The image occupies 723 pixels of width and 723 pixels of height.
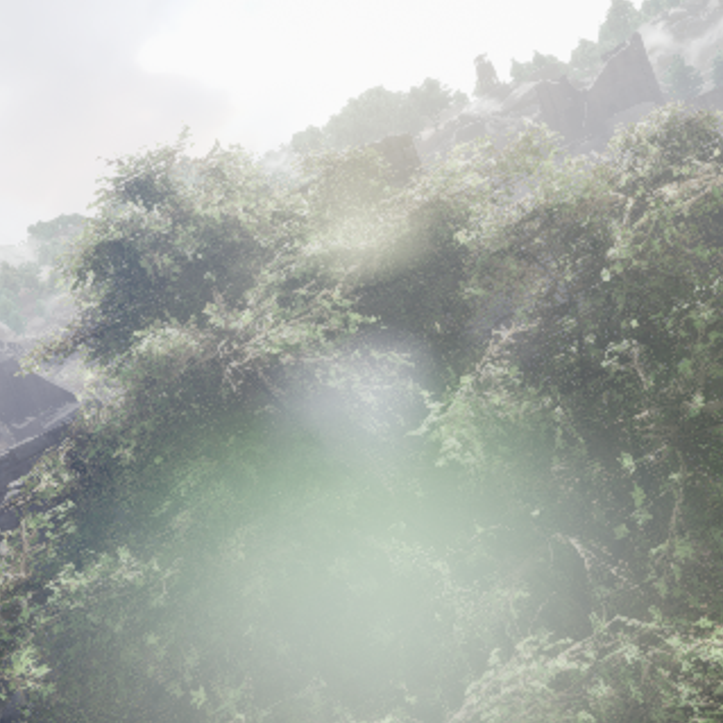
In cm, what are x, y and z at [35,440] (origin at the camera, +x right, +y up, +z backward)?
(-796, -187, -1788)

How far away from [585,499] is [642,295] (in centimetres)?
141

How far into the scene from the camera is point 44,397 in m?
54.1

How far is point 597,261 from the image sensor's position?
5326 mm

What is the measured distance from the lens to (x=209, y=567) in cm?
384

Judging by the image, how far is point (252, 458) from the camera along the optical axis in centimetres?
417

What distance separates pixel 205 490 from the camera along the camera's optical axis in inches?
158

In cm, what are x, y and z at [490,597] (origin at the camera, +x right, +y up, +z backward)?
(57, -104, -333)

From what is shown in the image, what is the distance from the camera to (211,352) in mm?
4095

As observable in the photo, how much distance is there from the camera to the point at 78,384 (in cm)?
6291

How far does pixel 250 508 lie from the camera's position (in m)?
3.75

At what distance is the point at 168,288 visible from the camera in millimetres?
6997

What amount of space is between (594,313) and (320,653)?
2817mm

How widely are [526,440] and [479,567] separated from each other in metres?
0.88

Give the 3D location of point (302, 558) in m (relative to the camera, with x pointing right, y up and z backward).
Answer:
(-0.31, -1.01, -3.86)
